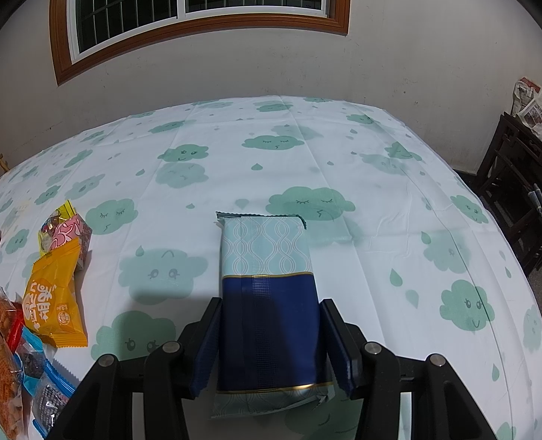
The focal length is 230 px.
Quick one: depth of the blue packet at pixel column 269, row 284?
11.5 cm

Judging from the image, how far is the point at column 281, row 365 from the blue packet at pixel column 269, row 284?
4.3 cm

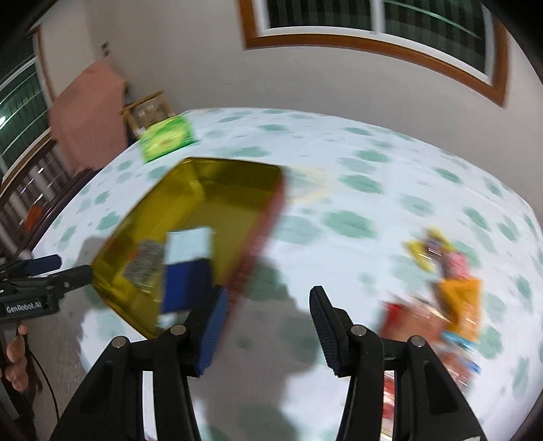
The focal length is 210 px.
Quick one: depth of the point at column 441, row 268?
18.9 cm

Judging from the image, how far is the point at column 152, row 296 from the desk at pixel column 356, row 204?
28.9 cm

